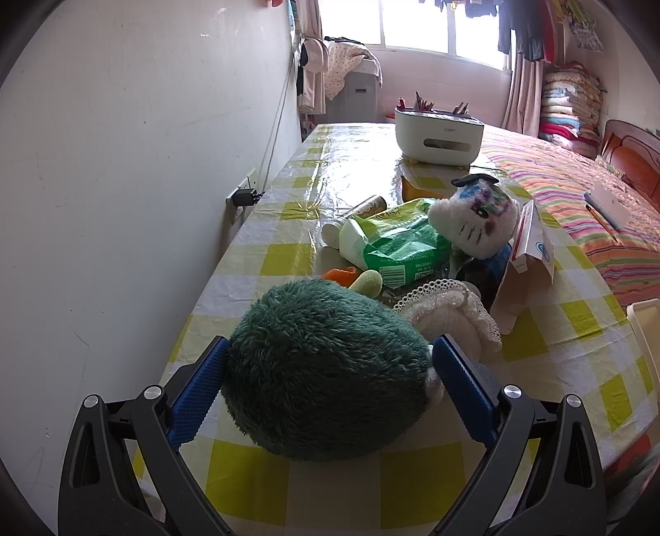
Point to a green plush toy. (322,371)
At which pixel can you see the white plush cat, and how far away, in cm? (474,219), 18 centimeters
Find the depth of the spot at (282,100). About 110 centimeters.
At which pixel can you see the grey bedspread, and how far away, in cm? I don't see the grey bedspread anywhere in the frame.
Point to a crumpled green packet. (396,243)
